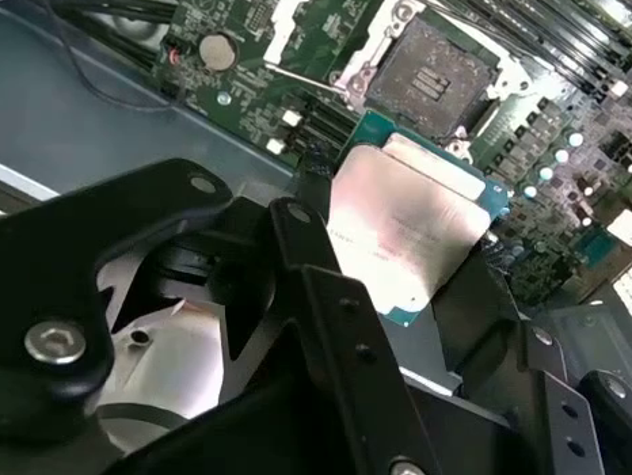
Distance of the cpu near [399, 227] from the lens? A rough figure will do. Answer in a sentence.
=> The depth of the cpu near [399, 227] is 6 inches.
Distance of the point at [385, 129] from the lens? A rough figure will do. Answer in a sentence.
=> The depth of the point at [385, 129] is 5 inches.
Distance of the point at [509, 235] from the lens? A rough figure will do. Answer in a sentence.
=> The depth of the point at [509, 235] is 14 inches.
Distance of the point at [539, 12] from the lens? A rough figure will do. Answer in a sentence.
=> The depth of the point at [539, 12] is 11 inches.
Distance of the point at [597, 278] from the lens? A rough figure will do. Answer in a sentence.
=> The depth of the point at [597, 278] is 13 inches.
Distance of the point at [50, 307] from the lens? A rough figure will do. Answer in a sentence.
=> The depth of the point at [50, 307] is 3 inches.
